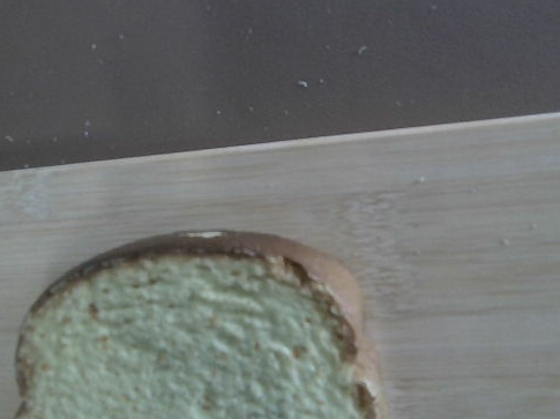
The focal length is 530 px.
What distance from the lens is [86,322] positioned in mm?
157

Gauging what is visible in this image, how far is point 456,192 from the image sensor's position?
6.02 inches

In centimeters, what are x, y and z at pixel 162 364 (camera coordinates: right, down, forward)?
(-3.3, 4.4, 15.5)

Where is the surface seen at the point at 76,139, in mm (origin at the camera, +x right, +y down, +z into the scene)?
(-71, -25, 190)

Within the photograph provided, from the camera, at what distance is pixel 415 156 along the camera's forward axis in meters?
0.154

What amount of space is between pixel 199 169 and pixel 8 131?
0.257ft

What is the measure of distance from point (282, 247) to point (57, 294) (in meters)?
0.067

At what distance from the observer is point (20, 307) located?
18.5 centimetres

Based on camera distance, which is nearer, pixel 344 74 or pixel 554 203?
pixel 554 203

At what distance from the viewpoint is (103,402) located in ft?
0.523

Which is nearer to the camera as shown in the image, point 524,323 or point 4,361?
point 524,323

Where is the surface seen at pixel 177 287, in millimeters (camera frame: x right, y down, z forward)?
(-29, 22, 151)

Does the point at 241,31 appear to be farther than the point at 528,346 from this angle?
Yes

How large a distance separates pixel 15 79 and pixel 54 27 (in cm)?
2.4

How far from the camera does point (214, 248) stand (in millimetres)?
149

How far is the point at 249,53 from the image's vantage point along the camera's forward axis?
17.5 centimetres

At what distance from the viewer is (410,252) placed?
0.157 meters

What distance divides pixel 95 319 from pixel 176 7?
4.04 inches

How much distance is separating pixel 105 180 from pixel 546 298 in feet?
0.457

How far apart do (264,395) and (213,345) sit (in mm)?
20

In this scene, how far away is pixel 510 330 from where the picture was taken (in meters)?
0.154
